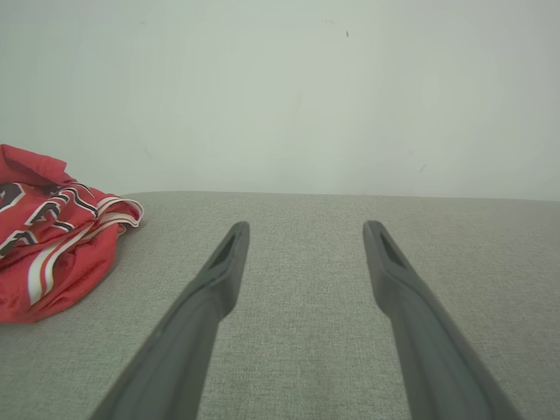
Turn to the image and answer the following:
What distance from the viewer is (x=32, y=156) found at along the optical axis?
265mm

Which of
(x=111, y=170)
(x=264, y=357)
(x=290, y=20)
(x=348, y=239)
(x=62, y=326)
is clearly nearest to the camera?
(x=264, y=357)

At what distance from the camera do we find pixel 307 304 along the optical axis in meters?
0.242

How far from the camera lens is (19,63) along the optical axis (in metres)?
0.581

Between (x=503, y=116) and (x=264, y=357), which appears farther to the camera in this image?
(x=503, y=116)

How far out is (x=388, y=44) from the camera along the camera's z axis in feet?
1.679

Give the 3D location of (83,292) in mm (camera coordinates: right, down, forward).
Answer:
(-180, 76, 264)

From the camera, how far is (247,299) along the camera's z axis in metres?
0.251

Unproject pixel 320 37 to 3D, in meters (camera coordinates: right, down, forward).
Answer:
(0.075, -0.316, 0.520)

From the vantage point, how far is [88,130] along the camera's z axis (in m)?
0.626

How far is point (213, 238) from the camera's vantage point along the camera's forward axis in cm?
34.3

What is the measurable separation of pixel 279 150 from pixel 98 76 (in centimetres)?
38.3

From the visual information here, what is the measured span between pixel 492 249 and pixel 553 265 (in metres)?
0.061

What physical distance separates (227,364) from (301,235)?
17.2 cm

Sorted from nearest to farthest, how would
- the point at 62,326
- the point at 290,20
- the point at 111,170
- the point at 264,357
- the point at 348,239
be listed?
the point at 264,357 < the point at 62,326 < the point at 348,239 < the point at 290,20 < the point at 111,170

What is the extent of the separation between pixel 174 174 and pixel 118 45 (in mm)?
262

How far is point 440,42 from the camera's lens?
0.501m

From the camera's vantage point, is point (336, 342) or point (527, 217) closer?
point (336, 342)

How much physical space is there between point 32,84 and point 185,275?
603 mm

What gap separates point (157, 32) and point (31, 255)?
47.0cm

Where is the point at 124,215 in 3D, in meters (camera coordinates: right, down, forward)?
(-0.190, 0.007, 0.359)

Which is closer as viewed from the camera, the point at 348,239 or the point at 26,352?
the point at 26,352

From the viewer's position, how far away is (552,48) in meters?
0.480
